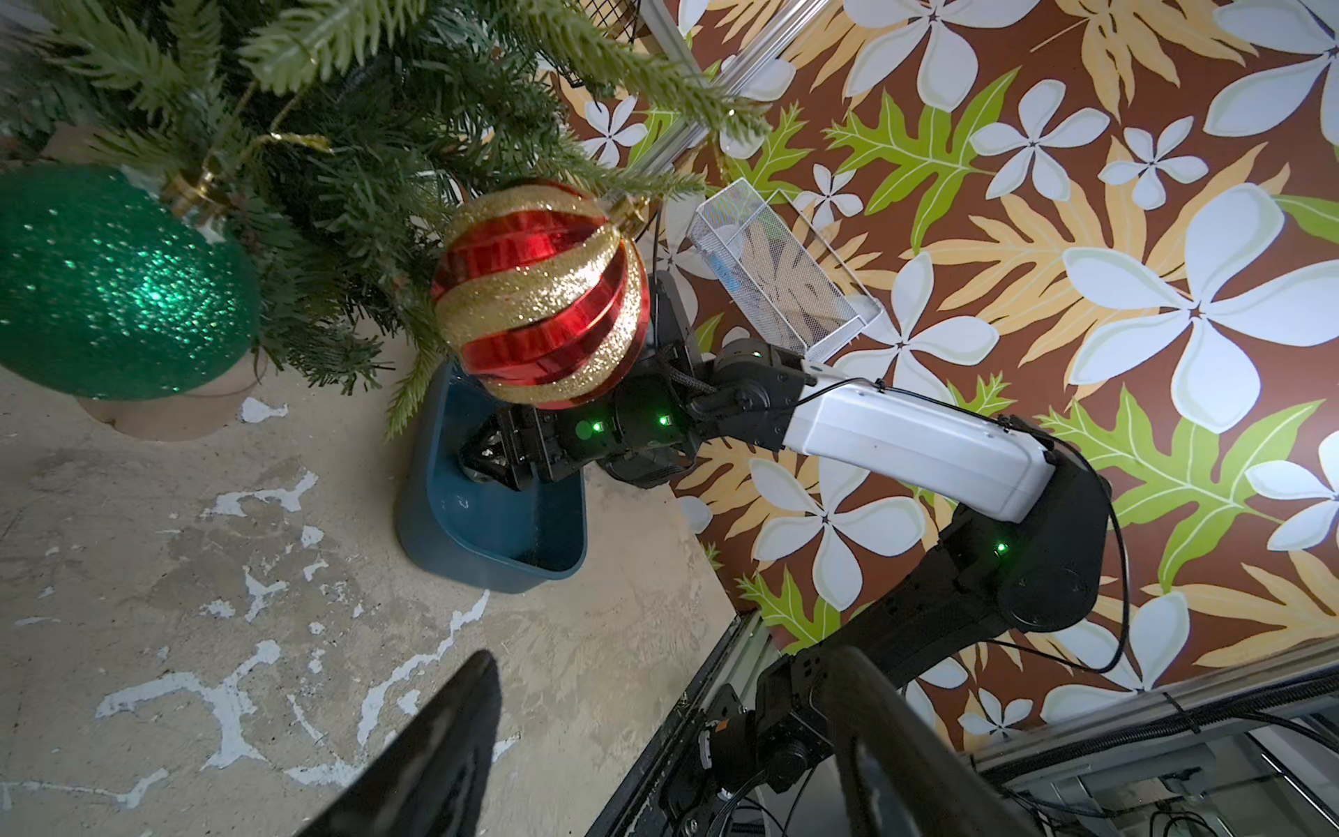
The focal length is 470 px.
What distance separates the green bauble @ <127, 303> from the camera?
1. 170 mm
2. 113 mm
2
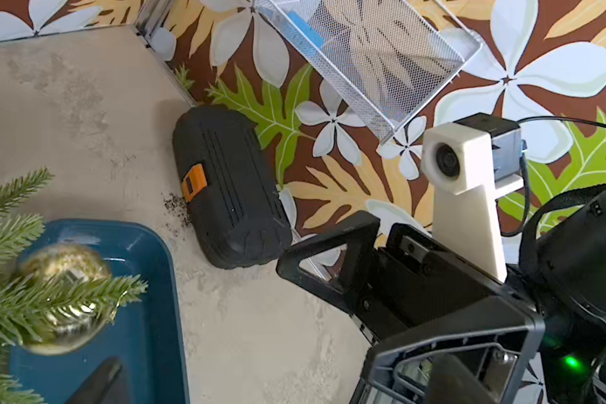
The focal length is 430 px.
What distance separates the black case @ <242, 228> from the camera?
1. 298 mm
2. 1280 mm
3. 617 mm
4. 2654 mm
3
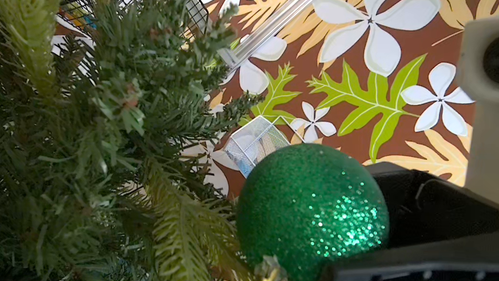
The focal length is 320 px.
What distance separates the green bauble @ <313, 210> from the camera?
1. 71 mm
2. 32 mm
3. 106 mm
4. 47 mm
3
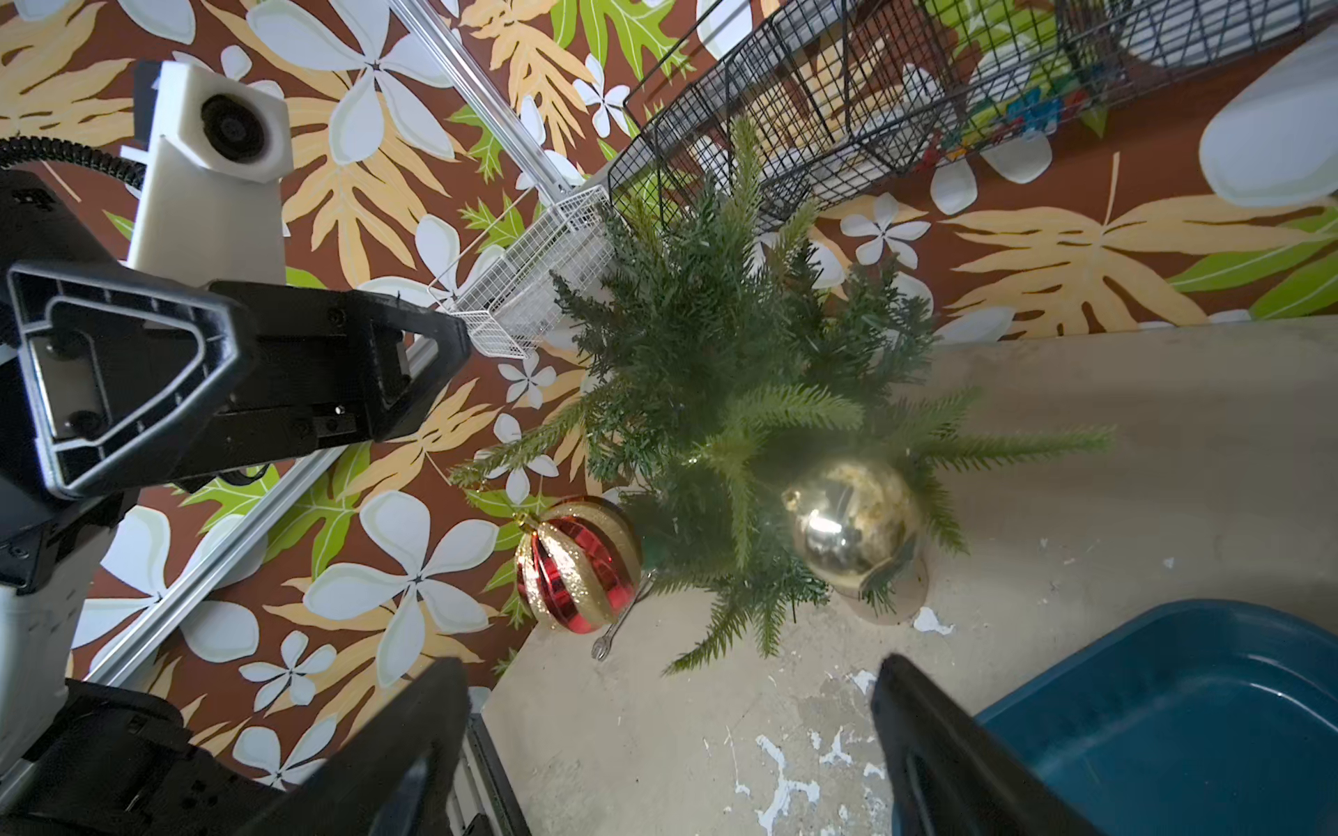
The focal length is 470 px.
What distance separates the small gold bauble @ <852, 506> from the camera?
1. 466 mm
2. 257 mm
2
